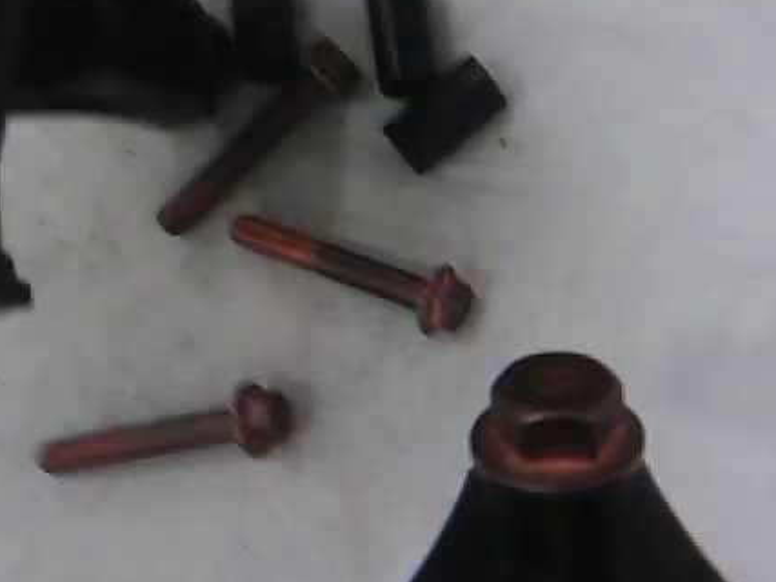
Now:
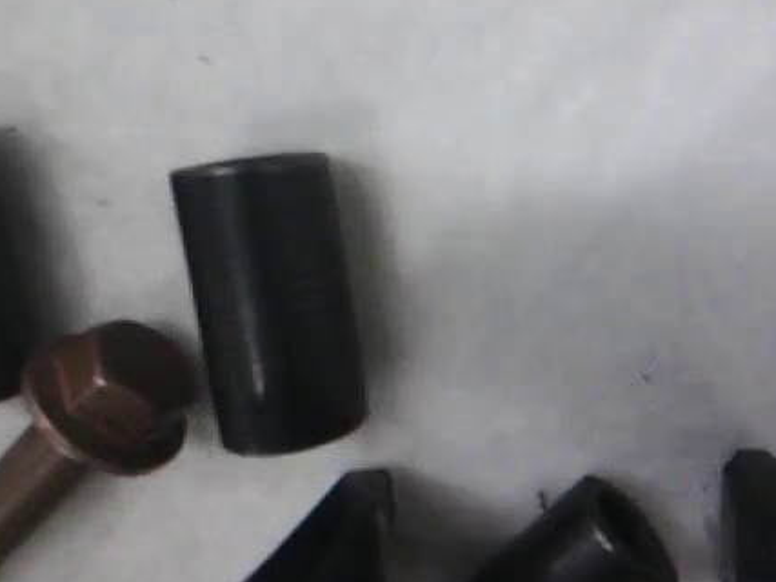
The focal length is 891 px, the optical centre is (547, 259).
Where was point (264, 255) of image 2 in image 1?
[400, 6]
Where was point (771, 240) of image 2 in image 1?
[603, 35]
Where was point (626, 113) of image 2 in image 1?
out of view
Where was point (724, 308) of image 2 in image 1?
[583, 62]
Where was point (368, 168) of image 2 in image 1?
[441, 4]
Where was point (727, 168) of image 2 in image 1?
[585, 6]
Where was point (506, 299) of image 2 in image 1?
[492, 57]
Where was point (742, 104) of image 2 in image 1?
out of view
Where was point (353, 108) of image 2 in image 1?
out of view
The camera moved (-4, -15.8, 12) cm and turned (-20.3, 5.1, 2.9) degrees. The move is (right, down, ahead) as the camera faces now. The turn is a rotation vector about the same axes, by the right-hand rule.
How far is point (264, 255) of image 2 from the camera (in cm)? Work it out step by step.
Same point in image 1: (400, 6)
Lens distortion: small
Corrected for the turn = (400, 6) rotated by (20.3, -5.1, -2.9) degrees = (255, -391)
Parallax in y = -391 − 255 = -646 px
Pixels from centre = -391 − 259 = -650 px
Depth = (focal length × move down − pixels from centre × move ahead) ÷ parallax = (891 × (-15.8) − (-650) × 12) ÷ (-646) = (-14077.8 − (-7800)) ÷ (-646) = -6277.8 ÷ (-646) = 9.7 cm
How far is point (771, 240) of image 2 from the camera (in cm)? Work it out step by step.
Same point in image 1: (603, 35)
Lens distortion: small
Corrected for the turn = (603, 35) rotated by (20.3, -5.1, -2.9) degrees = (503, -352)
Parallax in y = -352 − 240 = -592 px
Pixels from centre = -352 − 259 = -611 px
Depth = (focal length × move down − pixels from centre × move ahead) ÷ parallax = (891 × (-15.8) − (-611) × 12) ÷ (-592) = (-14077.8 − (-7332)) ÷ (-592) = -6745.8 ÷ (-592) = 11.4 cm
